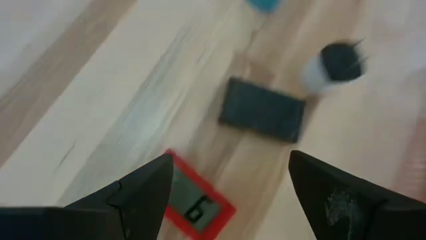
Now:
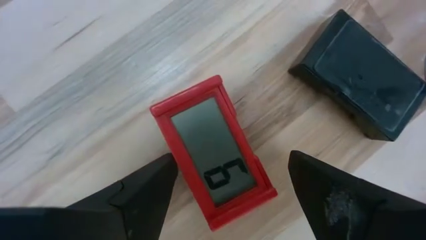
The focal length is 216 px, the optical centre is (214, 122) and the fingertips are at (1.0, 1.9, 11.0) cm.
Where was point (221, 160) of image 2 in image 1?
[193, 199]
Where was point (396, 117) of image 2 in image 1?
[292, 126]
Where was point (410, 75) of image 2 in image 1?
[288, 99]
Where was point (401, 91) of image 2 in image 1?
[287, 111]
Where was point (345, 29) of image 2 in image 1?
[237, 88]
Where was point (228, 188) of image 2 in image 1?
[204, 218]
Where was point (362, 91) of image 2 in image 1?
[265, 121]
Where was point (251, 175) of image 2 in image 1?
[216, 203]
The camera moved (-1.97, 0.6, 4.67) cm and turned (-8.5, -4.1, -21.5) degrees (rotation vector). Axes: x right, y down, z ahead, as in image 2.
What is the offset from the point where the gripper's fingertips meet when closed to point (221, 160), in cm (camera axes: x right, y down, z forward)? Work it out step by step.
In image 1: (193, 199)
Lens distortion: small
Without the rotation = (193, 199) rotated by (8.5, 4.1, 21.5) degrees = (189, 155)
Parallax in x = 189 - 221 = -32 px
Pixels from centre = 189 - 214 = -25 px
Depth = (focal length * move right - pixels from centre * move ahead) / parallax = (216 * (-1.97) - (-25) * 4.67) / (-32) = (-425.52 - (-116.75)) / (-32) = -308.77 / (-32) = 9.6 cm
Right of the camera = (x - centre x) * depth / focal length = (221 - 214) * 9.6 / 216 = 0.3 cm
Down from the camera = (y - centre y) * depth / focal length = (160 - 122) * 9.6 / 216 = 1.7 cm
Offset = (right, down, depth) - fingertips = (0.3, 1.7, 9.6) - (1.0, 1.9, 11.0) = (-0.7, -0.2, -1.4) cm
Is that point where the fingertips would close? yes
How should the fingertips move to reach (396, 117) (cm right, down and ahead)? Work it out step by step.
In image 1: (292, 126)
Lens distortion: small
Without the rotation = (292, 126) rotated by (8.5, 4.1, 21.5) degrees = (308, 126)
Parallax in x = 308 - 396 = -88 px
Pixels from centre = 308 - 214 = 94 px
Depth = (focal length * move right - pixels from centre * move ahead) / parallax = (216 * (-1.97) - 94 * 4.67) / (-88) = (-425.52 - 438.98) / (-88) = -864.5 / (-88) = 9.8 cm
Right of the camera = (x - centre x) * depth / focal length = (396 - 214) * 9.8 / 216 = 8.3 cm
Down from the camera = (y - centre y) * depth / focal length = (117 - 122) * 9.8 / 216 = -0.2 cm
Offset = (right, down, depth) - fingertips = (8.3, -0.2, 9.8) - (1.0, 1.9, 11.0) = (7.3, -2.1, -1.2) cm
Is that point where the fingertips would close? no
